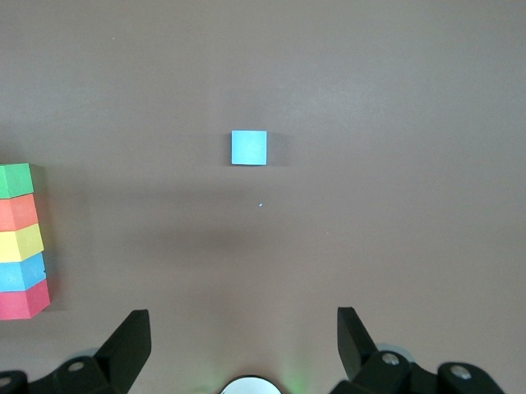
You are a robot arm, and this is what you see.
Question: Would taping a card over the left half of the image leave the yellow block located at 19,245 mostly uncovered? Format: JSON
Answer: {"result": "no"}

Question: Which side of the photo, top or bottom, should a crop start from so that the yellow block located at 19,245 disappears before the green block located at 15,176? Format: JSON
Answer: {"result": "bottom"}

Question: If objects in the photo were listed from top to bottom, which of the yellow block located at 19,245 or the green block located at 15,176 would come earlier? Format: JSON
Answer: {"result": "the green block"}

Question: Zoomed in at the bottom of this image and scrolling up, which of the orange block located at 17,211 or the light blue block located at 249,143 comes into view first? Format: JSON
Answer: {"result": "the orange block"}

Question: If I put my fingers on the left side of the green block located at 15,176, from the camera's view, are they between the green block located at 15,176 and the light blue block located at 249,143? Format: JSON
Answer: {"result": "no"}

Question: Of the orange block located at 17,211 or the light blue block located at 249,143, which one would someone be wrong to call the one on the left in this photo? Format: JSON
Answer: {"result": "the light blue block"}

